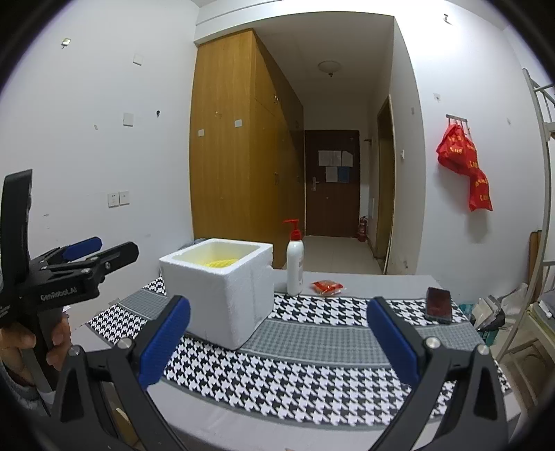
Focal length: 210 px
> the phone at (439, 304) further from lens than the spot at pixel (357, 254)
no
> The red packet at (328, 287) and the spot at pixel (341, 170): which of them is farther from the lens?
spot at pixel (341, 170)
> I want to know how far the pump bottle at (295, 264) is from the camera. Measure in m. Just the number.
0.530
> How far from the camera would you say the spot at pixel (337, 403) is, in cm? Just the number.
22.7
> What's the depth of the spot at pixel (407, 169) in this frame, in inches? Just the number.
58.1
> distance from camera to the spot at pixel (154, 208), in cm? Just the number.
135.7
